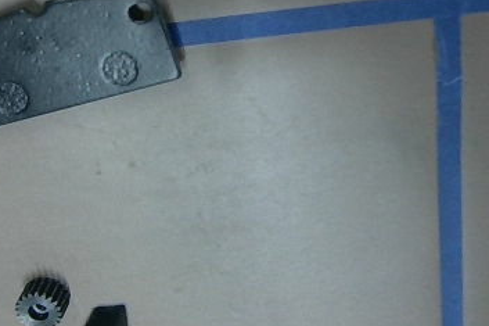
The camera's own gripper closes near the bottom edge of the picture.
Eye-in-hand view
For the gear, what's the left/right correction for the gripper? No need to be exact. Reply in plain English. Roughly 12cm to the left for the gear.
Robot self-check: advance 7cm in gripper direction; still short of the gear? Yes
